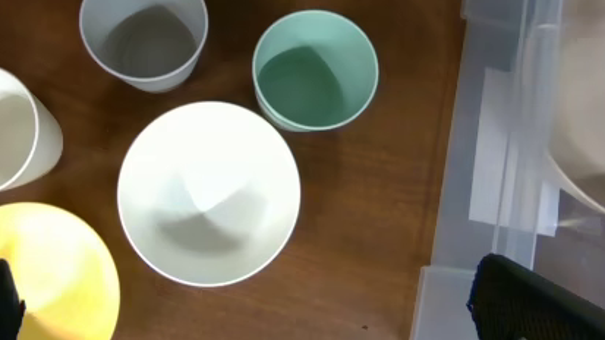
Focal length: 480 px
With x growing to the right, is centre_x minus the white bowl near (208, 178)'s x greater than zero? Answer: Yes
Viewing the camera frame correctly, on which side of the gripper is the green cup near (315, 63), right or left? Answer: Right
